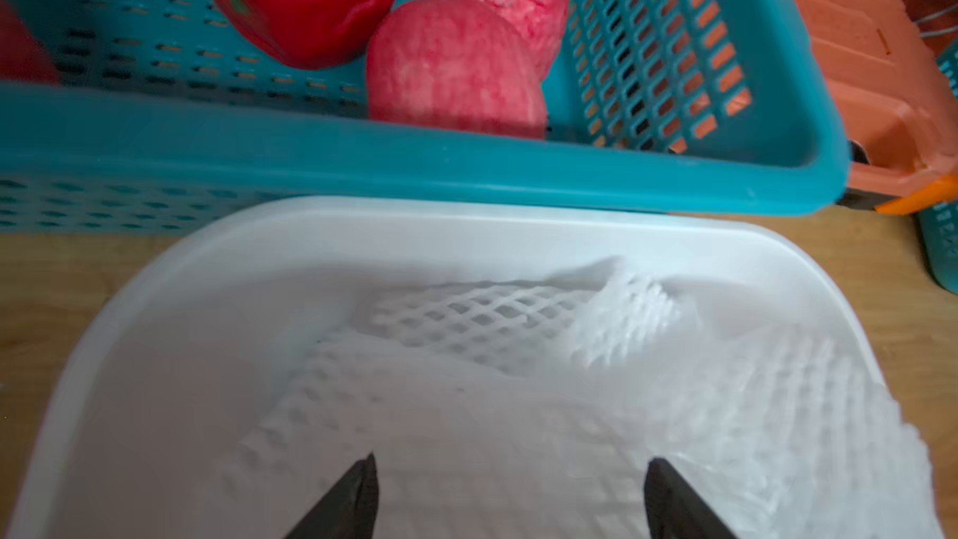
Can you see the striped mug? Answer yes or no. No
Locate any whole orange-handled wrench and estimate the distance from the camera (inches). Whole orange-handled wrench not visible
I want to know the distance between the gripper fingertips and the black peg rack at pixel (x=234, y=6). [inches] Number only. No black peg rack in this image
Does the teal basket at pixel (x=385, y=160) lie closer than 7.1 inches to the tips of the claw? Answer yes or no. Yes
